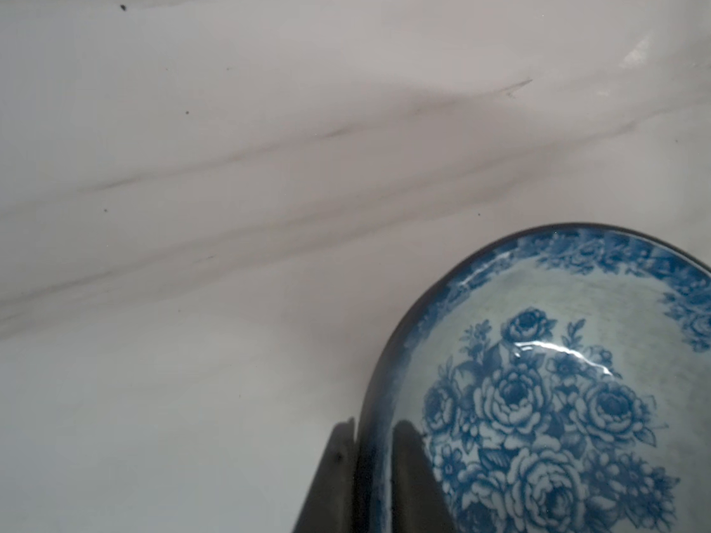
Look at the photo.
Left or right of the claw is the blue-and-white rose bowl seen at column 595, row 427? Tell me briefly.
Right, I think.
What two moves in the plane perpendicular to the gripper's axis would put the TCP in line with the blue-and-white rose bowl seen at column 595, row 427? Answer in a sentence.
Shift 2.8 inches right and 1.3 inches down.
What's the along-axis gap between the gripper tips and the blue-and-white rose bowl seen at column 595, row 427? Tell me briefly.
Approx. 1.2 inches.
